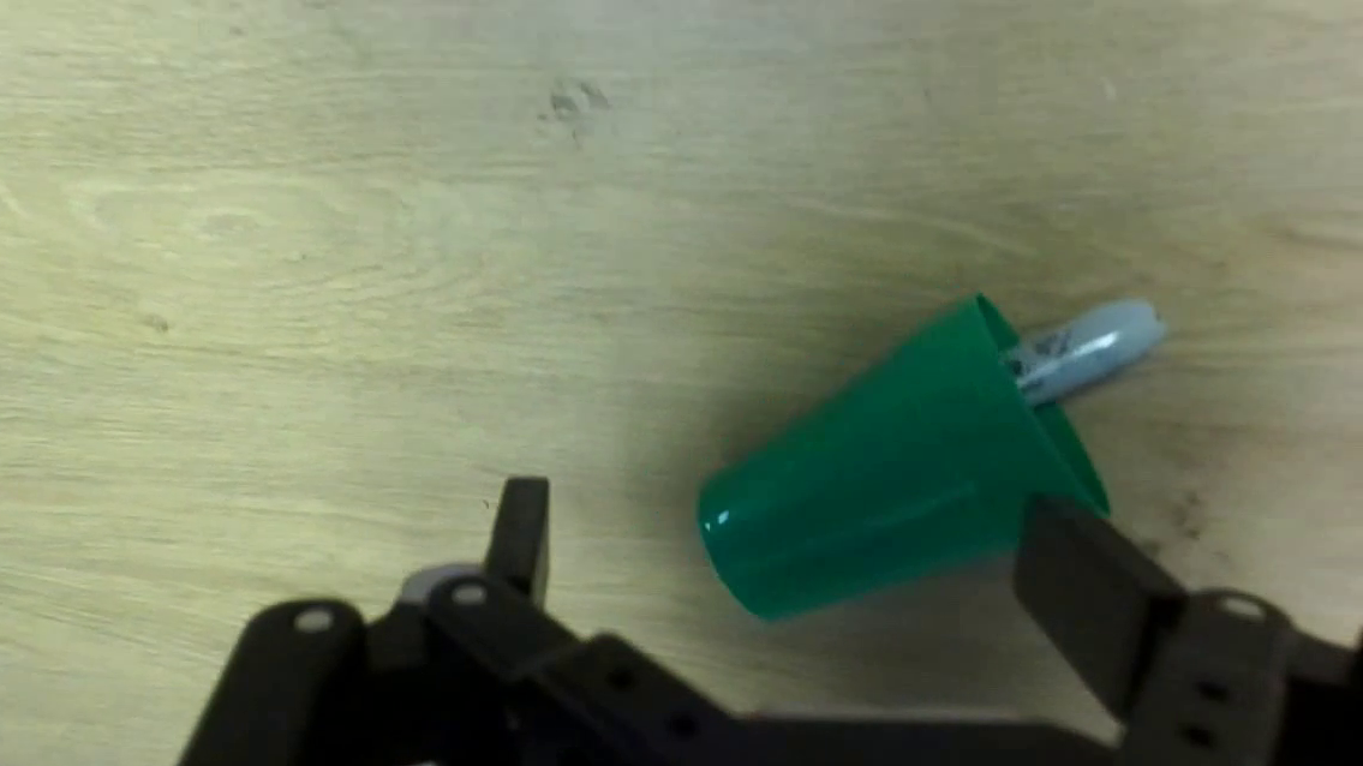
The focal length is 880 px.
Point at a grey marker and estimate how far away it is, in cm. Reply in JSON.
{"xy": [1094, 348], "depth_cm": 26.1}
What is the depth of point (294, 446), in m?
0.35
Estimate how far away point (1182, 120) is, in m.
0.25
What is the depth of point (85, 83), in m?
0.30
